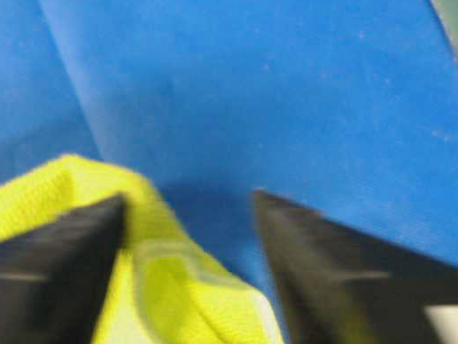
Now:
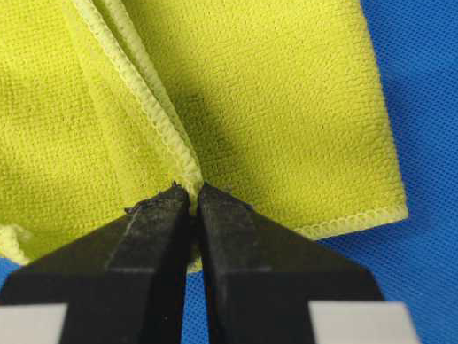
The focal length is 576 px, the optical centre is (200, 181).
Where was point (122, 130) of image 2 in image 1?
out of view
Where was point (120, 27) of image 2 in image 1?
out of view
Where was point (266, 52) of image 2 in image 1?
out of view
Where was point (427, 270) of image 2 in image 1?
out of view
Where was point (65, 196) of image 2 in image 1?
out of view
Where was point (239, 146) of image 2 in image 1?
out of view
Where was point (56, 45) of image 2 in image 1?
out of view
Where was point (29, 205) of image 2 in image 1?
out of view
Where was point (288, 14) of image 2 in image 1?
out of view
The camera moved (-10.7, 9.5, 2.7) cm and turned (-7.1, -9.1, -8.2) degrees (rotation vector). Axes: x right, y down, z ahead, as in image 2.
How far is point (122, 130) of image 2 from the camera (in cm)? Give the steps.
Same point in image 1: out of view, so can't triangulate
Depth by eye ≈ 18.2 cm
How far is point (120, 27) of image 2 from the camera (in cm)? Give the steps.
Same point in image 1: out of view, so can't triangulate
Depth by eye ≈ 18.0 cm
